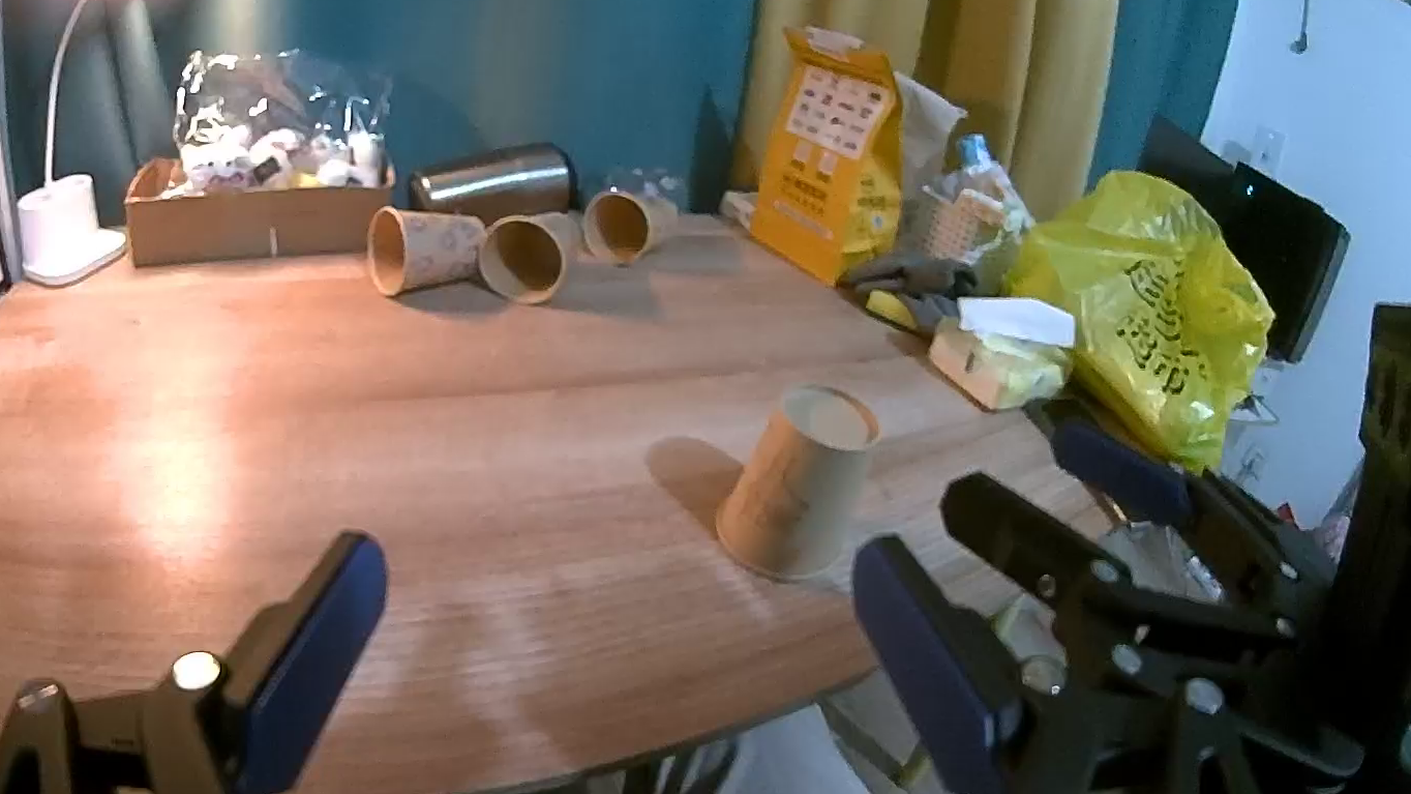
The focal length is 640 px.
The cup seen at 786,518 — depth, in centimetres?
I'd say 29.1 centimetres.
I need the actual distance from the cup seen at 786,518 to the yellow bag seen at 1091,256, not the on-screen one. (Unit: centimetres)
Straight line: 46.6 centimetres.
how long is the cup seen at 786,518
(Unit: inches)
4.0 inches.
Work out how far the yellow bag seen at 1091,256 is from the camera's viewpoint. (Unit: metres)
The camera is 0.484 metres from the yellow bag seen at 1091,256.
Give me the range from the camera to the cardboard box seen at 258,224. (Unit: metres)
It's 0.486 metres away.
